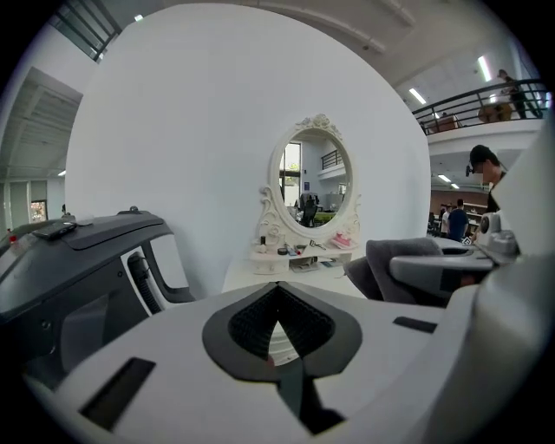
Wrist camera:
The surface at (235, 197) lies at roughly 0.65 m from the camera.
The surface at (329, 218) lies at roughly 0.78 m from the camera.
The surface at (336, 262) lies at roughly 0.71 m from the camera.
The surface at (350, 153) lies at roughly 0.69 m from the camera.
